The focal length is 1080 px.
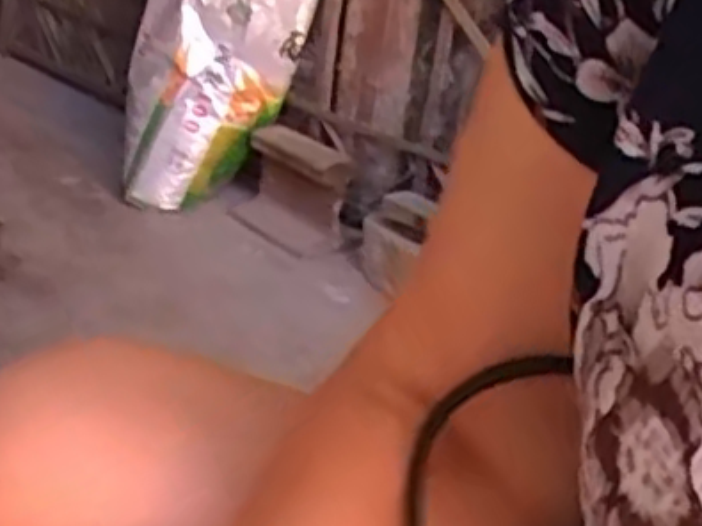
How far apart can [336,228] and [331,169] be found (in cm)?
9.3

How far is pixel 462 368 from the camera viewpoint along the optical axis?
31.9cm

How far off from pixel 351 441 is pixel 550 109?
123 millimetres

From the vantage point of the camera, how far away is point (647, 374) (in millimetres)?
213

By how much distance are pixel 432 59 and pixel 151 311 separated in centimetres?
54.1

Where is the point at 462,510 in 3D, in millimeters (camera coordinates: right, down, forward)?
(34, 76, 343)

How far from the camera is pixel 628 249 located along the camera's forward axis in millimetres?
229

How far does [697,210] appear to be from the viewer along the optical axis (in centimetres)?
21.5

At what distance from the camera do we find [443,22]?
152.4 centimetres

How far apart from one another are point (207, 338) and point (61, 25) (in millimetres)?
1027

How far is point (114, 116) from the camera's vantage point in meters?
2.217

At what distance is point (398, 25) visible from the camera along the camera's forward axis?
5.129ft

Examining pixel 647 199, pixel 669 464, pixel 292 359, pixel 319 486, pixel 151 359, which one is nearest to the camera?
pixel 669 464

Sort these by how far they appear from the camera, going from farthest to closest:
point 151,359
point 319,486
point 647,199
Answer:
point 151,359
point 319,486
point 647,199

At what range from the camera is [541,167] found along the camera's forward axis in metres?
0.298

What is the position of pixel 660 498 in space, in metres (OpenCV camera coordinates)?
(0.056, 0.043, 0.206)

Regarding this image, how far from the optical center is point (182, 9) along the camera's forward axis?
160.0cm

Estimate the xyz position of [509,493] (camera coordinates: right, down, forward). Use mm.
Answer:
(49, 72, 353)

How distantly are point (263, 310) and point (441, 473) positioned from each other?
115.8 centimetres

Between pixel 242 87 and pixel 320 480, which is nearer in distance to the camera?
pixel 320 480

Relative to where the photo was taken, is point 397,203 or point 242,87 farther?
point 242,87

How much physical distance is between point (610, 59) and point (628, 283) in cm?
5.8
